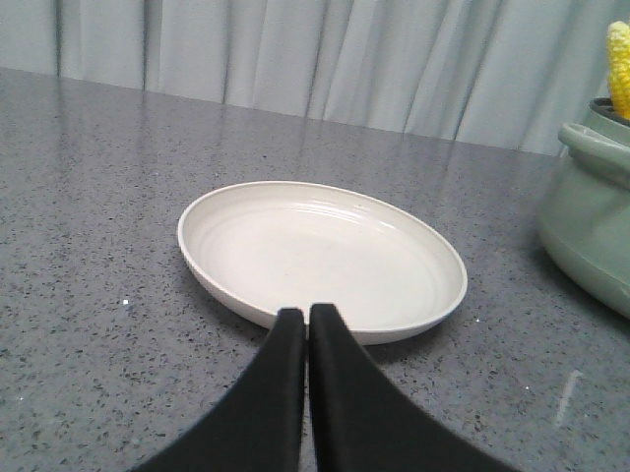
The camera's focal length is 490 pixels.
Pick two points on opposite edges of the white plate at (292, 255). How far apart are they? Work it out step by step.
Real span ~ 18.4 cm
Edges: (177, 236), (466, 285)
Span in pixels = sqrt((466 - 177)**2 + (285 - 236)**2) = 293 px
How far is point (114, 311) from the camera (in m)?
0.277
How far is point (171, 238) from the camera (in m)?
0.360
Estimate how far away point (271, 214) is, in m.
0.393
